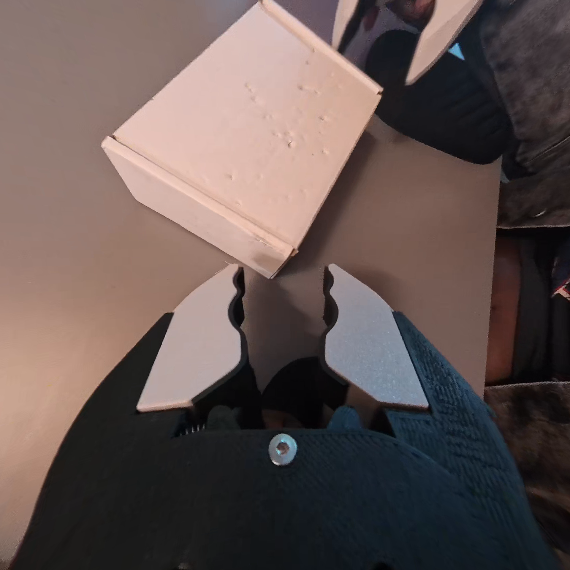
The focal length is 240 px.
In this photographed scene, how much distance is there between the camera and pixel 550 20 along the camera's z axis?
209 millimetres

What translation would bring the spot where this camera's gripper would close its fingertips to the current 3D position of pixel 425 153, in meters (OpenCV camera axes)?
(0.153, -0.132, 0.115)

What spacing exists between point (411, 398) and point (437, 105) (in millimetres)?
312

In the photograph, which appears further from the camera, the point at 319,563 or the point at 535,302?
the point at 535,302

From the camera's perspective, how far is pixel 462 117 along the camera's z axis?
25.7cm

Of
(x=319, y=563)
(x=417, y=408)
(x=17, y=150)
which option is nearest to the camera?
(x=319, y=563)

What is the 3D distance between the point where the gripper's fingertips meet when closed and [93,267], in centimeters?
11.8

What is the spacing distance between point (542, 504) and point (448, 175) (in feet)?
1.025

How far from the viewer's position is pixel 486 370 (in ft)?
0.764

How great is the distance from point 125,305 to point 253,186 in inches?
4.21

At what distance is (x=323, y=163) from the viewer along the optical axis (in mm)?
148

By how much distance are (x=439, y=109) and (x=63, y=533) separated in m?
0.365

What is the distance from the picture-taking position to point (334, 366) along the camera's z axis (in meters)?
0.071

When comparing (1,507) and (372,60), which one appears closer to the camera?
(1,507)

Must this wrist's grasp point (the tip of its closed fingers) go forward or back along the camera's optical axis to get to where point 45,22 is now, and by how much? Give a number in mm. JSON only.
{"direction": "forward", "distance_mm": 29}

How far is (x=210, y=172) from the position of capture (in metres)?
0.126

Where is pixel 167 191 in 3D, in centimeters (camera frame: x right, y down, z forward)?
(-6.3, -5.0, 12.7)

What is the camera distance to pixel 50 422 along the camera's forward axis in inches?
4.98

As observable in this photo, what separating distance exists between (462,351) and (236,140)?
9.65 inches

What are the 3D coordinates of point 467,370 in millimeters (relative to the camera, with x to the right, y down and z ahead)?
(160, 75, 210)

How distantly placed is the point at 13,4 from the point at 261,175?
0.744 feet

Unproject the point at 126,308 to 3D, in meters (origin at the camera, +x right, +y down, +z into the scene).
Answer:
(-0.098, 0.015, 0.148)

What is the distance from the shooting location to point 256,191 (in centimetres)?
13.1

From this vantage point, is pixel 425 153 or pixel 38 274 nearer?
pixel 38 274

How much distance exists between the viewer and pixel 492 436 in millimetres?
55

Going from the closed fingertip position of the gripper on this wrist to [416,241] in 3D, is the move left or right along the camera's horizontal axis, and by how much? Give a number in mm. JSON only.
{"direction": "right", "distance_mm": 126}

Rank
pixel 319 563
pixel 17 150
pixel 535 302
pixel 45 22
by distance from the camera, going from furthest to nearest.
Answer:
pixel 535 302 → pixel 45 22 → pixel 17 150 → pixel 319 563
